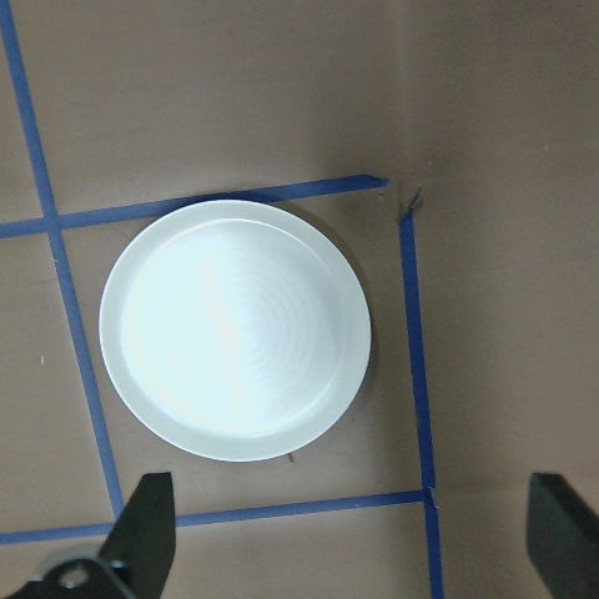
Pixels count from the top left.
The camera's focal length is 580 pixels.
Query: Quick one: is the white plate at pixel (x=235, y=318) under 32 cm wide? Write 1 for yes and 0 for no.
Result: 1
